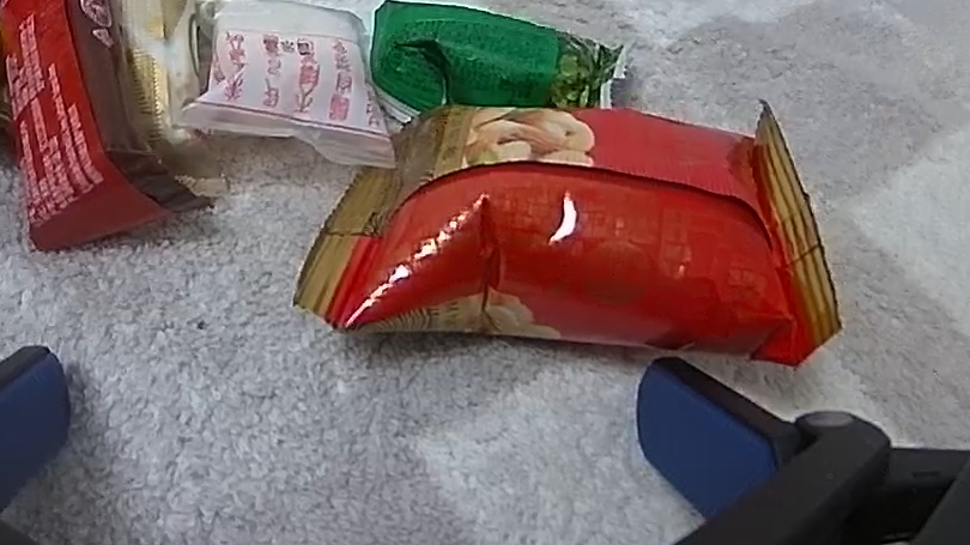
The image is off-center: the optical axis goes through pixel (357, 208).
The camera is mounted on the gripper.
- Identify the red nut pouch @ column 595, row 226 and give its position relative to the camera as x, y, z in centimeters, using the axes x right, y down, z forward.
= [3.8, 1.3, 14.2]
